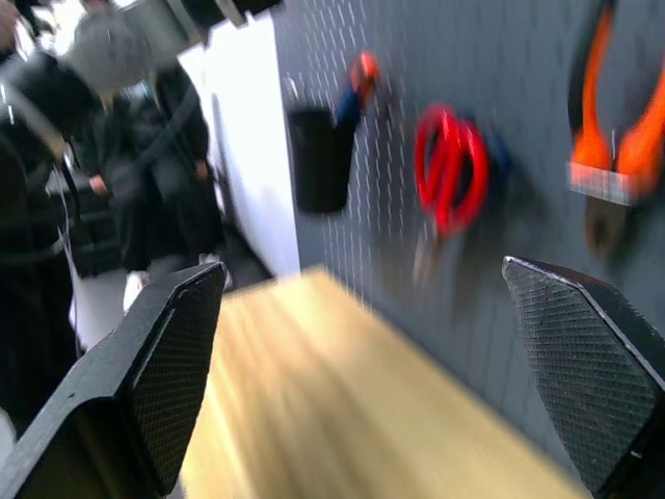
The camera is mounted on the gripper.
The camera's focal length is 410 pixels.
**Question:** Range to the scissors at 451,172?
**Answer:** 31.8 centimetres

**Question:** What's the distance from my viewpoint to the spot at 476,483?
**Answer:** 34.6 centimetres

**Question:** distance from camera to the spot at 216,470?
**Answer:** 37.4 centimetres

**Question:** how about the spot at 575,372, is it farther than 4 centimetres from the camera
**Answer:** Yes

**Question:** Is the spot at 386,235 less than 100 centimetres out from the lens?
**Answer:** Yes

